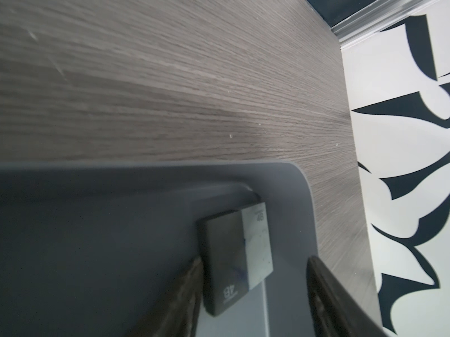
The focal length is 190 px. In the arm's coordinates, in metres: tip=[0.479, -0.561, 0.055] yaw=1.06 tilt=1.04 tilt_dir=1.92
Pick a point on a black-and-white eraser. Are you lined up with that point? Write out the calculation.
Black-and-white eraser: at (233, 257)
Spot straight below the gripper: (237, 265)
Offset right in the image: about -0.003 m
Offset up in the image: about 0.004 m
Image right, in the arm's axes = (cos(yaw), sin(yaw)) = (cos(1.06), sin(1.06)) = (0.489, 0.872)
Image up, in the arm's axes = (-sin(yaw), cos(yaw)) = (-0.872, 0.489)
Move = offset right * image right + offset up * image up = -0.003 * (0.489, 0.872) + 0.004 * (-0.872, 0.489) = (-0.005, -0.001) m
New position = tip + move = (0.479, -0.561) + (-0.005, -0.001) = (0.474, -0.562) m
Length of the move = sqrt((-0.005)^2 + (-0.001)^2) = 0.005 m
Lined up (within 0.02 m)? 0.005 < 0.02, so yes
